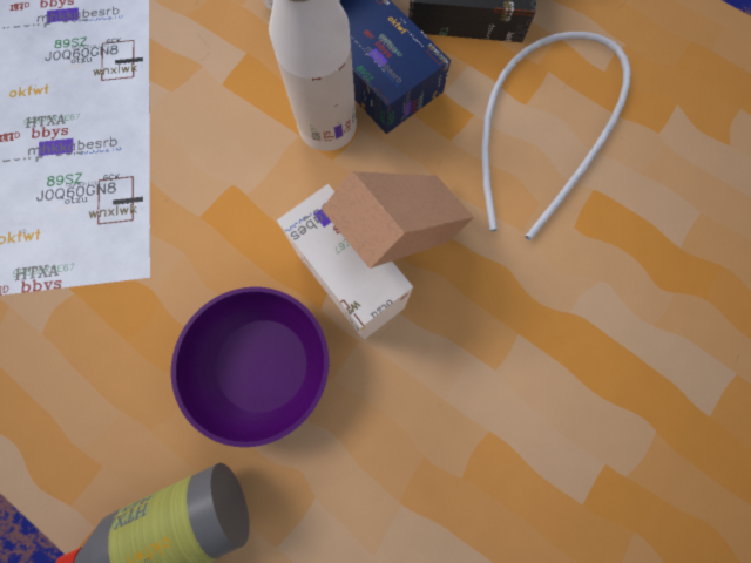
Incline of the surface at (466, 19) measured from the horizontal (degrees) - 90°
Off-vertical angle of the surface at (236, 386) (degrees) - 90°
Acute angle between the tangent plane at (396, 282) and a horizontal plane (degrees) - 0°
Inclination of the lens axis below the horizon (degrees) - 77°
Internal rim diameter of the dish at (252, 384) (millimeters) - 98 millimeters
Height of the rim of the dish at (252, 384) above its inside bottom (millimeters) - 29 millimeters
